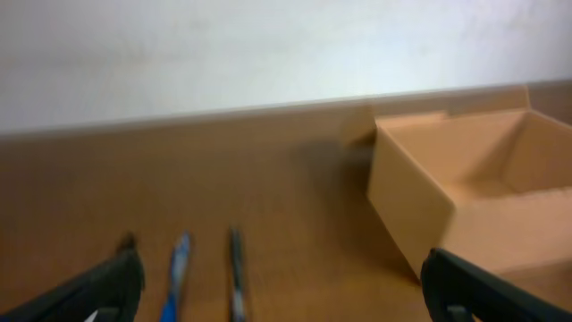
Is the separation between the blue pen located at (181, 251) and the tool tip below 45 centimetres?
1: No
2: Yes
=> 2
